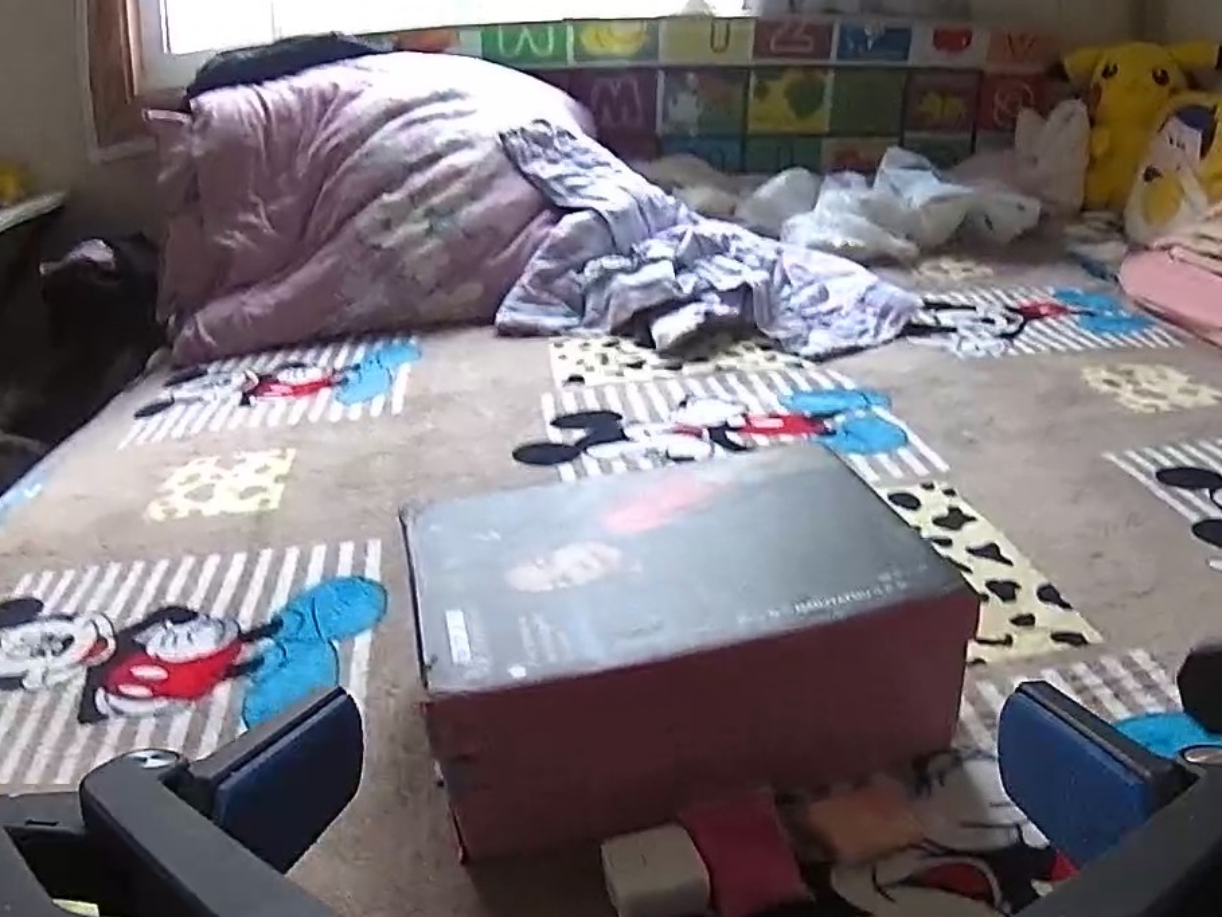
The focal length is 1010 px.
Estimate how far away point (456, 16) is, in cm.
178.3
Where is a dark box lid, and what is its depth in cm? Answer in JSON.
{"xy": [559, 580], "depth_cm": 52.3}
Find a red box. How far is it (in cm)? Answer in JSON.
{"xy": [641, 647], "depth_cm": 46.4}
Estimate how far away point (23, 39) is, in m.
1.558
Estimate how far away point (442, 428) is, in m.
1.018
